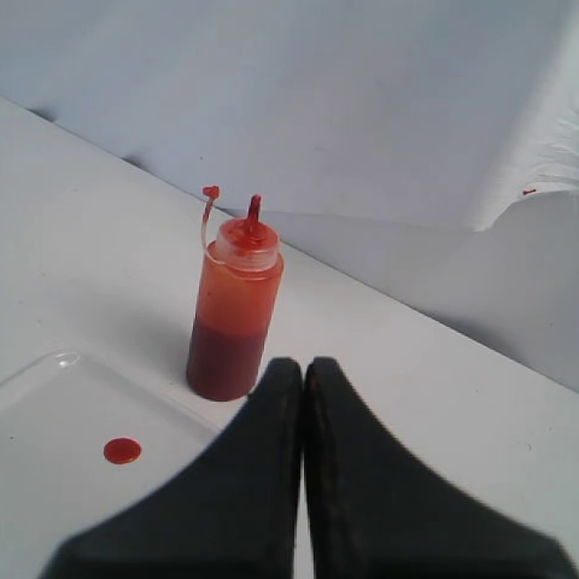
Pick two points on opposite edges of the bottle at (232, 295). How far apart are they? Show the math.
Actual size ≈ 6.7 cm
Opposite edges: (198, 292), (275, 299)
Apparent size = √((275 - 198)² + (299 - 292)²) = 77 px
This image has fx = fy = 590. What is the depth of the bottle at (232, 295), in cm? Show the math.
Distance = focal length · actual size / apparent size = 590 · 6.7 / 77 = 51.3 cm
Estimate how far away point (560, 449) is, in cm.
61.2
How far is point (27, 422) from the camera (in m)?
0.499
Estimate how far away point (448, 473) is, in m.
0.552
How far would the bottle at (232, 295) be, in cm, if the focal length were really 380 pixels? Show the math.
Distance = focal length · actual size / apparent size = 380 · 6.7 / 77 = 33.1 cm
